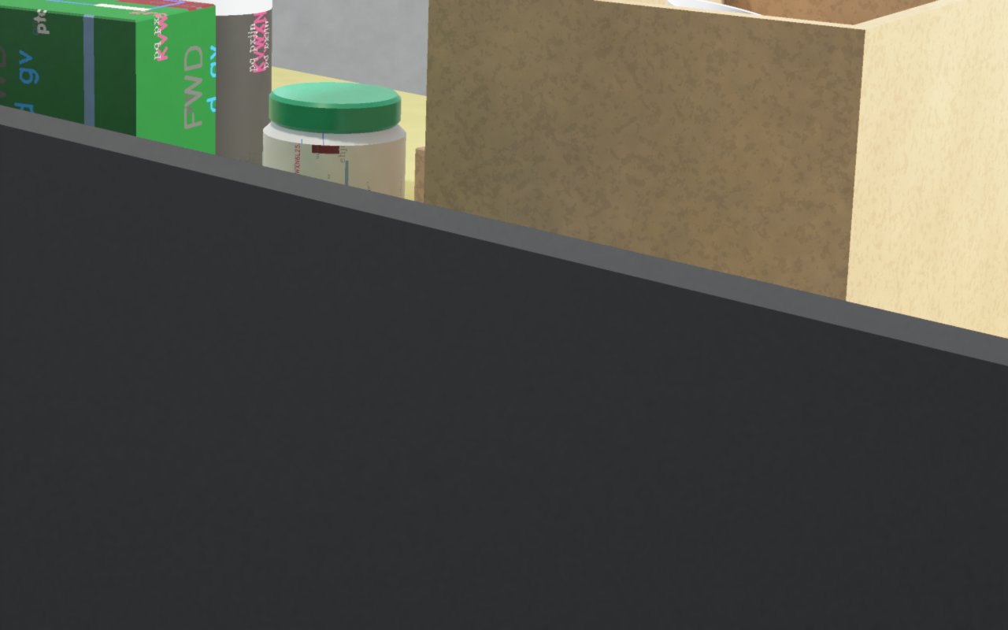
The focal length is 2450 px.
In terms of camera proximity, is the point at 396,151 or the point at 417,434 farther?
the point at 396,151

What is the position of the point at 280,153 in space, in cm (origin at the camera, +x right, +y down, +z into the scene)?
(-11.1, -8.0, 121.7)

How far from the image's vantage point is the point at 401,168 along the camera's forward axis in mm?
1234

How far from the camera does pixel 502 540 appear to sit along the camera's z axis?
644 mm

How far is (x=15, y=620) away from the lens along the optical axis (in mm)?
799

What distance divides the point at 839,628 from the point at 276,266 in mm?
200

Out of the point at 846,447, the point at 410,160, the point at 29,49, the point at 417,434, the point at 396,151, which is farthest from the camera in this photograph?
the point at 410,160

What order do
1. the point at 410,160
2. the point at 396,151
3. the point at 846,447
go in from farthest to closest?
the point at 410,160, the point at 396,151, the point at 846,447

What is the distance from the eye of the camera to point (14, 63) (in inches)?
38.44

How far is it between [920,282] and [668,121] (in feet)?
0.463

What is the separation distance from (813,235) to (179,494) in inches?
13.78

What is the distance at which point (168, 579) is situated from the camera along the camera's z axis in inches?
29.19

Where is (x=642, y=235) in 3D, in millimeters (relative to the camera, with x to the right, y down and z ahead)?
(58, -33, 1027)

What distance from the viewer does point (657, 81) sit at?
3.309ft

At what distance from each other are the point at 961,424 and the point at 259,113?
0.952 m

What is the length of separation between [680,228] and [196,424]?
1.136ft

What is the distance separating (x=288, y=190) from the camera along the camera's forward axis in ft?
2.229

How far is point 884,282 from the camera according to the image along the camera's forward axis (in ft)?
3.358

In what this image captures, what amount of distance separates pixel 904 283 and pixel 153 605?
1.374 feet

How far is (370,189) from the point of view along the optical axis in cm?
121.8

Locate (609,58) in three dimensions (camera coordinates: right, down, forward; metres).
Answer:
(0.044, -0.106, 1.017)

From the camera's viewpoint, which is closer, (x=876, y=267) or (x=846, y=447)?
(x=846, y=447)
